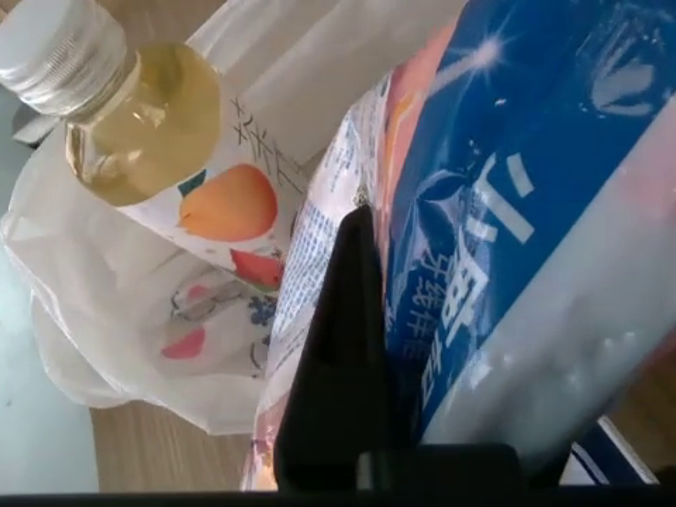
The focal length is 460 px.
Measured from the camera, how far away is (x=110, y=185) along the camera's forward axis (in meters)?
0.171

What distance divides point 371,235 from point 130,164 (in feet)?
0.352

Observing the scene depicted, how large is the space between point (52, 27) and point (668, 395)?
0.259 meters

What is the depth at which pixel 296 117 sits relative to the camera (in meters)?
0.296

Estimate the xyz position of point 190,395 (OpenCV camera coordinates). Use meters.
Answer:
(-0.063, 0.060, 0.198)

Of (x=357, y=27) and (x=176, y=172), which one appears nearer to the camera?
(x=176, y=172)

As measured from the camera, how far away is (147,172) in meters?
0.166

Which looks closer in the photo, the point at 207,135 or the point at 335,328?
the point at 335,328

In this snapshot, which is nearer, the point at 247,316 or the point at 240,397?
the point at 240,397

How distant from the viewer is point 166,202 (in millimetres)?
177

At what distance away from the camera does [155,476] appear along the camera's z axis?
270mm

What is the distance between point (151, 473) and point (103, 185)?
0.186 m

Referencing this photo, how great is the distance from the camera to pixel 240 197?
0.621 feet

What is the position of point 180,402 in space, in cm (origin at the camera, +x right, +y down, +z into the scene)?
(-6.5, 6.2, 19.4)

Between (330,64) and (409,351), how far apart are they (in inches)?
9.59

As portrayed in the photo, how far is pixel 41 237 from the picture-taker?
0.221 m

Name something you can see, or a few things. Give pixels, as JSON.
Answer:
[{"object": "shopping bag", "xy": [107, 354]}]

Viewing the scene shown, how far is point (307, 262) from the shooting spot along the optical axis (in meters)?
0.134
